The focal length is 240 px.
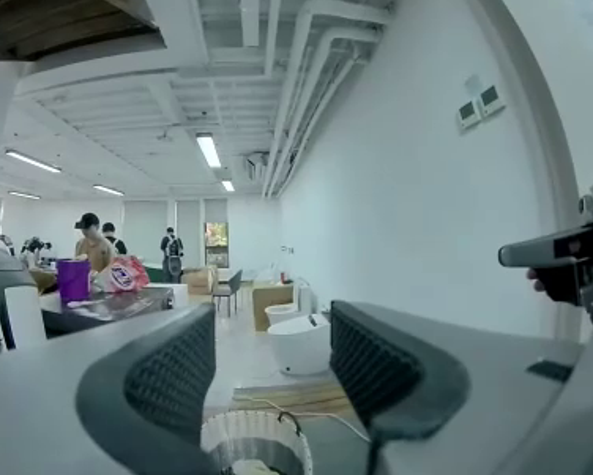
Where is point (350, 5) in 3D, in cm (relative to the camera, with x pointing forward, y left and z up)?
(87.0, -32.2, 117.7)

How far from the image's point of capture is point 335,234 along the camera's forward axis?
93.97 inches

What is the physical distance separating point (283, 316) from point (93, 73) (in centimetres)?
326.6

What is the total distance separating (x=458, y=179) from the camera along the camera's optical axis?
2.758 ft

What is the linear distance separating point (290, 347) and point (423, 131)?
2131 mm

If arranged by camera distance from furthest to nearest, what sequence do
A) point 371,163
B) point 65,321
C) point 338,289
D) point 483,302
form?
point 338,289
point 371,163
point 483,302
point 65,321

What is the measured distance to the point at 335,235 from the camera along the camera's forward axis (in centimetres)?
239.1

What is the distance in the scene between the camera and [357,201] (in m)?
1.822

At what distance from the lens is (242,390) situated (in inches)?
75.54

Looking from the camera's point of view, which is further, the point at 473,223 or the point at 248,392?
the point at 248,392

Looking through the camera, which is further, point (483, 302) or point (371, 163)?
point (371, 163)

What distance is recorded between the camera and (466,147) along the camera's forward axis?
770mm

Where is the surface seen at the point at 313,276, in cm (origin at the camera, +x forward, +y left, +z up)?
(332.4, -22.8, -54.4)

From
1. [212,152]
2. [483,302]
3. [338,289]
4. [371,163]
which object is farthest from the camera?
[212,152]

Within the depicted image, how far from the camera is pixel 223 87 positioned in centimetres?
197.4

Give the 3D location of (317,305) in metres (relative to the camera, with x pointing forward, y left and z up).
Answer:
(3.158, -0.281, -0.890)

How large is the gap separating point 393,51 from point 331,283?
2.137 meters

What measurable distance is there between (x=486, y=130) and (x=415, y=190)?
1.571 ft

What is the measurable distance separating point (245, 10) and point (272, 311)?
3230mm

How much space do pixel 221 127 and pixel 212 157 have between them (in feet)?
2.307

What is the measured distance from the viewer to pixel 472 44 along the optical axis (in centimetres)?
58.8

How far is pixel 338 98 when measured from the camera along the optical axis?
191.7 centimetres
